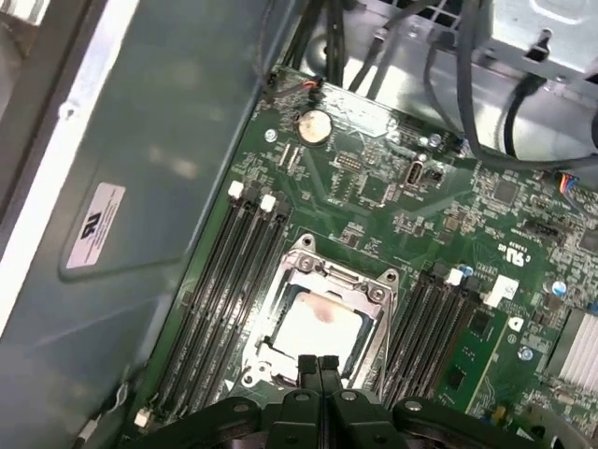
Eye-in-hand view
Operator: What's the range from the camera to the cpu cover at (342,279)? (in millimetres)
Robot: Around 223 millimetres.
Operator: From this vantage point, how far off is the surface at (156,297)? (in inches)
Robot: Around 8.2 inches.
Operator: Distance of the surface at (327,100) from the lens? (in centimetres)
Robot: Around 22.9 centimetres.
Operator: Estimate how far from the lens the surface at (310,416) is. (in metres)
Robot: Around 0.101 metres.
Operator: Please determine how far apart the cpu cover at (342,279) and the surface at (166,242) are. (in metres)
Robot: Around 0.102 metres.
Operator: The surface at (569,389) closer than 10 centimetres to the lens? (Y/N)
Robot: N.
